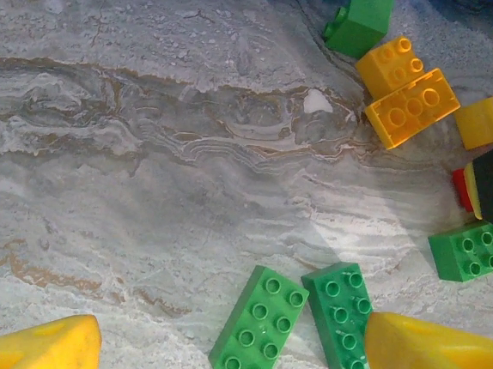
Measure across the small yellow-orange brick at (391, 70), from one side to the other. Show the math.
Real size ≈ 3.1 cm
Edges: (378, 46), (401, 87)
Size in pixels = sqrt((401 - 378)^2 + (87 - 46)^2) = 47 px
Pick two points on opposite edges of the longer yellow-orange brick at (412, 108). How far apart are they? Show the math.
Real size ≈ 3.1 cm
Edges: (401, 89), (424, 129)
Size in pixels = sqrt((424 - 401)^2 + (129 - 89)^2) = 46 px
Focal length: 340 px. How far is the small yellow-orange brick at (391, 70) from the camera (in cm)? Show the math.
Depth = focal length * real size / size in pixels = 340 * 3.1 / 47 = 22.4 cm
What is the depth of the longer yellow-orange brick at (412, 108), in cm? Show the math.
Depth = focal length * real size / size in pixels = 340 * 3.1 / 46 = 22.9 cm
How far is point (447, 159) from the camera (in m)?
0.251
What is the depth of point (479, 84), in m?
0.264
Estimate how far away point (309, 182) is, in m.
0.227
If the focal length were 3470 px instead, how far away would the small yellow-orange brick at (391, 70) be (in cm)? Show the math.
Depth = focal length * real size / size in pixels = 3470 * 3.1 / 47 = 228.9 cm
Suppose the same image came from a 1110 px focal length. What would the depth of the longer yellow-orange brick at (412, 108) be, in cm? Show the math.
Depth = focal length * real size / size in pixels = 1110 * 3.1 / 46 = 74.8 cm
